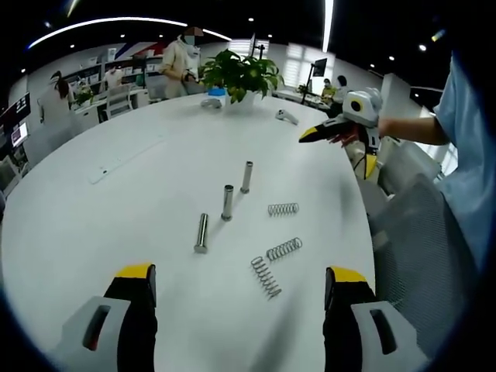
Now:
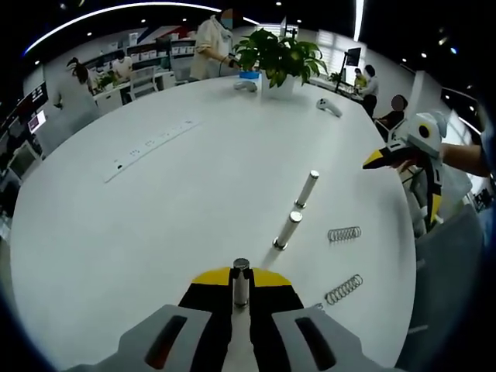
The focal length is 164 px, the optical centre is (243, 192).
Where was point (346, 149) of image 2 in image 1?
[295, 150]
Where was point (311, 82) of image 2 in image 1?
[279, 95]
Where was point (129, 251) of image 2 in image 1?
[114, 228]
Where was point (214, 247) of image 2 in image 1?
[176, 220]
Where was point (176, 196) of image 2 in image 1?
[150, 189]
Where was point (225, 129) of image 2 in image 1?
[190, 140]
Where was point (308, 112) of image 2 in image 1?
[267, 123]
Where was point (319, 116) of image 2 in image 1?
[277, 125]
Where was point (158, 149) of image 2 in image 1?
[135, 157]
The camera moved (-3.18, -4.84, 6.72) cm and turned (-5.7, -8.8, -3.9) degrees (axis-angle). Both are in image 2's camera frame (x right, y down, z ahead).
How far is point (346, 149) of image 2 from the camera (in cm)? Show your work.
In image 1: (295, 150)
Lens distortion: too large to triangulate
Depth ≈ 36.5 cm
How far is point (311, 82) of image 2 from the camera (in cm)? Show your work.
In image 1: (279, 95)
Lens distortion: too large to triangulate
Depth ≈ 253.5 cm
